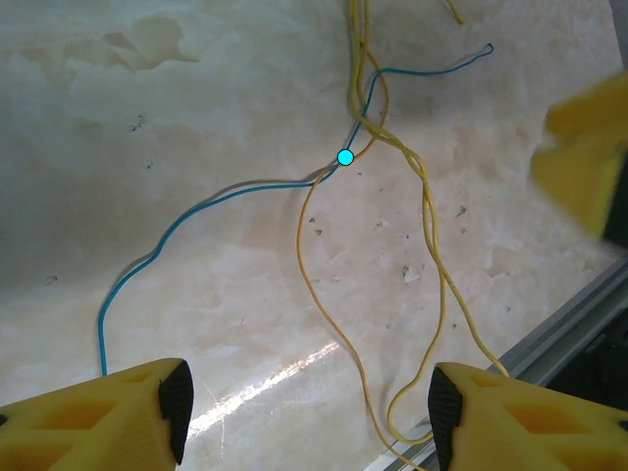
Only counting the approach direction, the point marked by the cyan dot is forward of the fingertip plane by 19 centimetres.
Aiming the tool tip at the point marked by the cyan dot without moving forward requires 2 centimetres to the right and 1 centimetre up.
